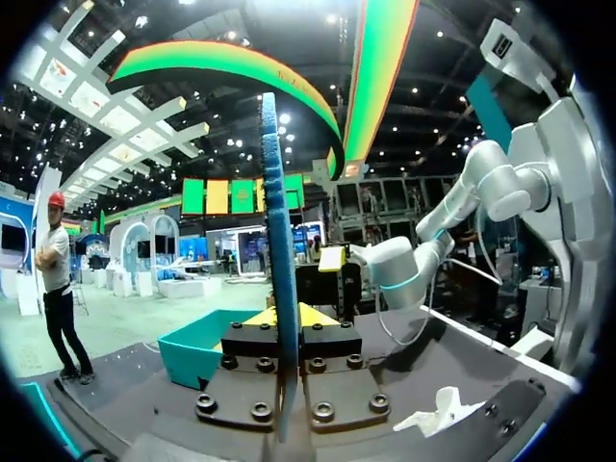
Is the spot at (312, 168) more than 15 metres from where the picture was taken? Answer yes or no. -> No.
